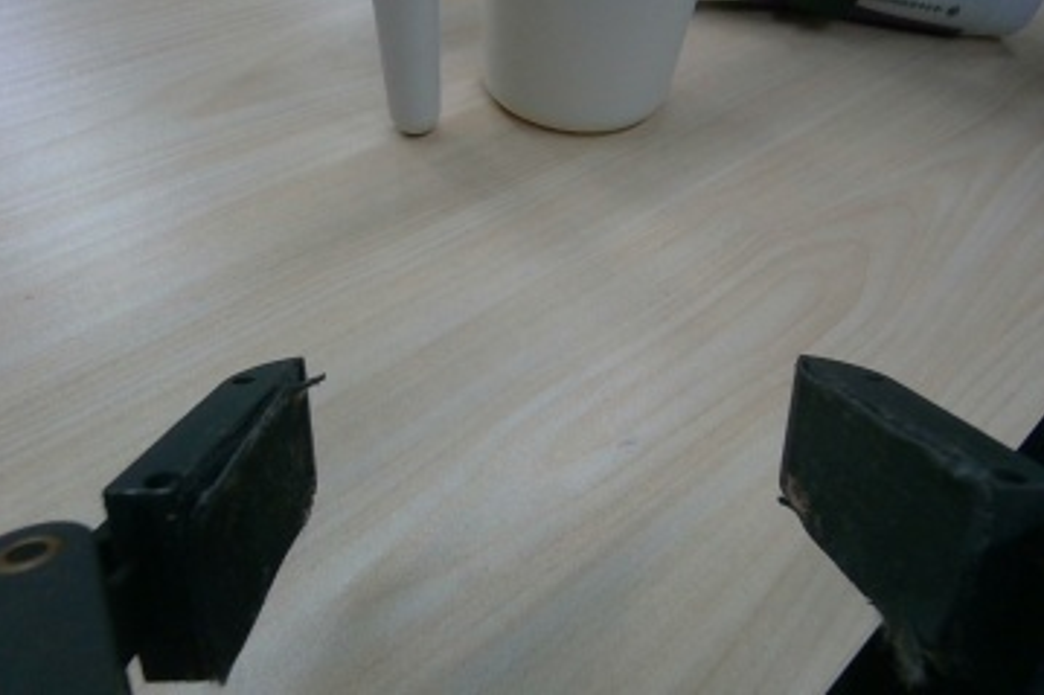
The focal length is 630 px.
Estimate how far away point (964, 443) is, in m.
0.067
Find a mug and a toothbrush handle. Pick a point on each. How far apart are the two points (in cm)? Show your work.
Mug: pixel (580, 50), depth ≈ 19.6 cm
Toothbrush handle: pixel (408, 109), depth ≈ 20.4 cm
Gap in the image plane ≈ 5.7 cm
Depth gap = 20.4 − 19.6 = 0.8 cm
Total distance = √(gap in the image plane² + depth gap²) = √(5.7² + 0.8²) = 5.8 cm
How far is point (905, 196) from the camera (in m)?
0.211
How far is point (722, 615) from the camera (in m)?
0.118
